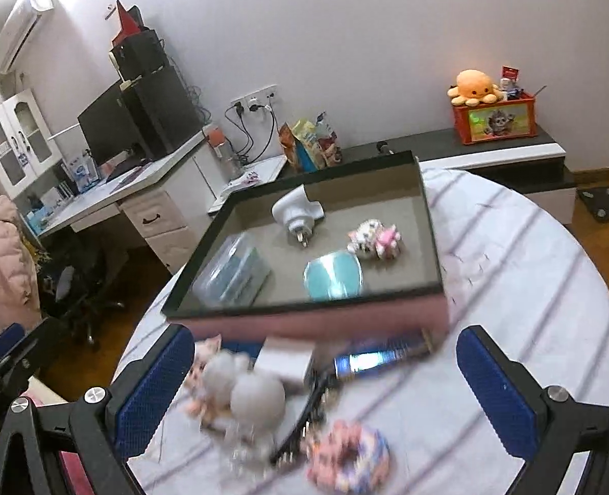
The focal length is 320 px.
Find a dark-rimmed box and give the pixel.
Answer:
[309, 300]

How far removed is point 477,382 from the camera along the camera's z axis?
8.5 centimetres

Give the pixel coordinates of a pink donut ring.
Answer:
[349,455]

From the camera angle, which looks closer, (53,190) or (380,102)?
(380,102)

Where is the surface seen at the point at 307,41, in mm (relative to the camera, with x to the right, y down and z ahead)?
(1, -854, 1111)

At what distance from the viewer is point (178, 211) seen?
3.867 ft

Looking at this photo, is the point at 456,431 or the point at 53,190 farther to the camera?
the point at 53,190

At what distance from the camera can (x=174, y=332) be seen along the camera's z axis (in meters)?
0.101

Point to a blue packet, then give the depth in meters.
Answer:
[379, 356], 0.232 meters

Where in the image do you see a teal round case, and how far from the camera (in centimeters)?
[334,275], 28.4 centimeters

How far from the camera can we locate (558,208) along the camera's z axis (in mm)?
917

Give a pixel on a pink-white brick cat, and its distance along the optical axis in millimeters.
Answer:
[375,238], 317 millimeters

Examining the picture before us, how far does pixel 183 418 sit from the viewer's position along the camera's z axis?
25.7cm

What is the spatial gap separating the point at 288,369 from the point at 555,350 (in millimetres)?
216

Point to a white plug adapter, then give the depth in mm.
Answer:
[298, 208], 388 mm

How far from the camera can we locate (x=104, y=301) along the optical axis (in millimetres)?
1799

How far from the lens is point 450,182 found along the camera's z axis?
0.381 meters

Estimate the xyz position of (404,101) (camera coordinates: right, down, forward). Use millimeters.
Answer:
(417, -621, 1189)

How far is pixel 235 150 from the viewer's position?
152.4 centimetres

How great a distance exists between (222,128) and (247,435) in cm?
149.2

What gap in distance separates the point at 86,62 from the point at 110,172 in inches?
30.19

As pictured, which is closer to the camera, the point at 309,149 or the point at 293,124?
the point at 309,149

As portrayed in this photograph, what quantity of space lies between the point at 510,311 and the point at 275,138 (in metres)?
1.383
